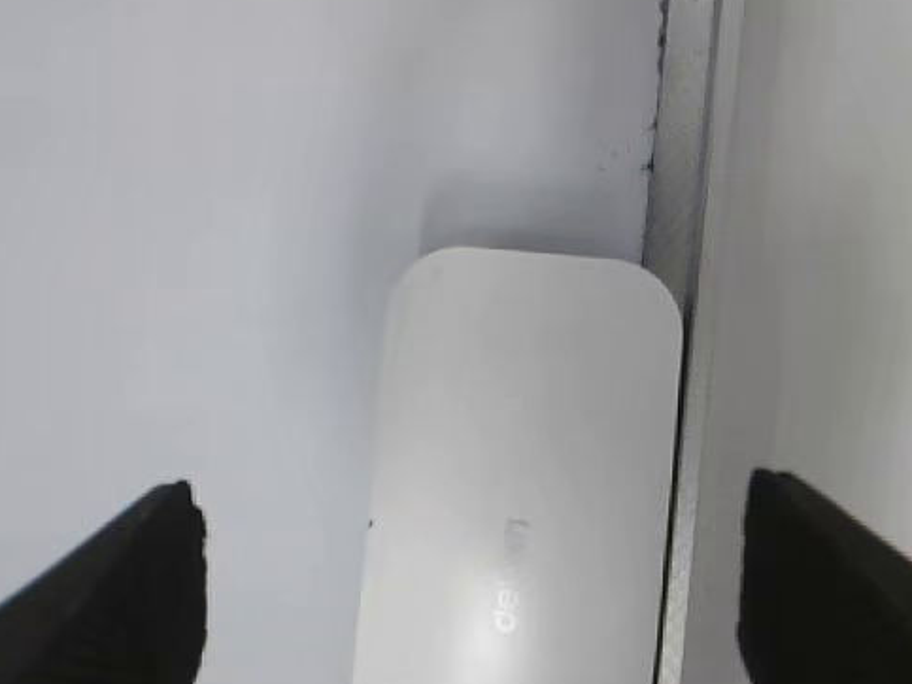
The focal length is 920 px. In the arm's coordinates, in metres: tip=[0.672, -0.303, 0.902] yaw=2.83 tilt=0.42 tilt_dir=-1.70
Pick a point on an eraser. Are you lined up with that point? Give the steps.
Eraser: pixel (518, 548)
Where the gripper would land: (493, 450)
Offset right in the picture ≈ 0.006 m
Offset up in the picture ≈ -0.021 m
Picture right, in the arm's axes = (cos(yaw), sin(yaw)) = (cos(2.83), sin(2.83)) = (-0.952, 0.307)
Picture up, in the arm's axes = (-sin(yaw), cos(yaw)) = (-0.307, -0.952)
Move = offset right * picture right + offset up * picture up = 0.006 * (-0.952, 0.307) + (-0.021) * (-0.307, -0.952) = (0.001, 0.022) m
Target = tip + move = (0.672, -0.303) + (0.001, 0.022) = (0.673, -0.281) m
Length of the move = sqrt(0.001^2 + 0.022^2) = 0.022 m
Lined up (within 0.02 m)? 0.022 >= 0.02, so no
